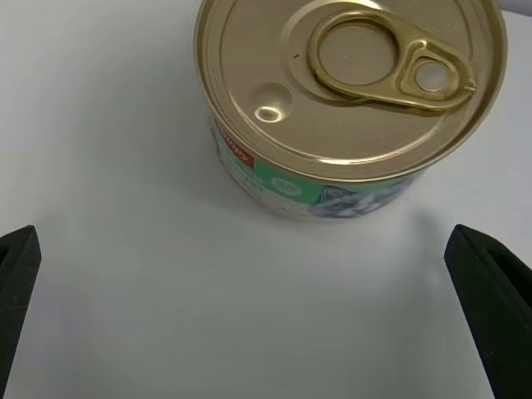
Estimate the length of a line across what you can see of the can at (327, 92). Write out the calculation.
True span: about 6.1 cm
Opposite edges: (205, 92), (497, 92)
Apparent span = 497 - 205 = 292 px
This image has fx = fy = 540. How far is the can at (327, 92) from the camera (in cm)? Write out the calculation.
Depth = focal length * true span / apparent span = 540 * 6.1 / 292 = 11.3 cm
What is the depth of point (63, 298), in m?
0.16
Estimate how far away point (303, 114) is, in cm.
11.5
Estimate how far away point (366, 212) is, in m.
0.15
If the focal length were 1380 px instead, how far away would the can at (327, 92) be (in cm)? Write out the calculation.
Depth = focal length * true span / apparent span = 1380 * 6.1 / 292 = 28.8 cm
